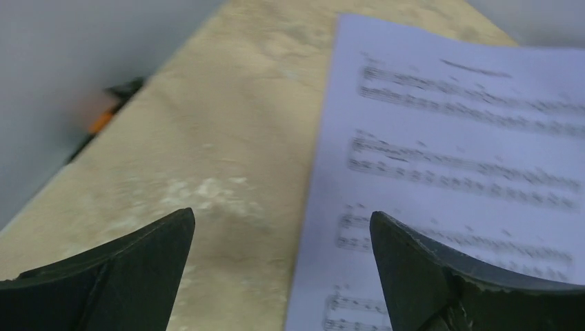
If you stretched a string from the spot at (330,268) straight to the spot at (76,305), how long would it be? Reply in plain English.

5.7 inches

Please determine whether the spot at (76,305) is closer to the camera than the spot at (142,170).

yes

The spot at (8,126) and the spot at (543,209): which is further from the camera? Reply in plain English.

The spot at (543,209) sits farther back.

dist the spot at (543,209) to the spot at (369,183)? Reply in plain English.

Around 4.9 inches.

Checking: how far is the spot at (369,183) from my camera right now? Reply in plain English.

That's 7.8 inches.

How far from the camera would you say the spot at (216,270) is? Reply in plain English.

The spot at (216,270) sits about 7.2 inches away.

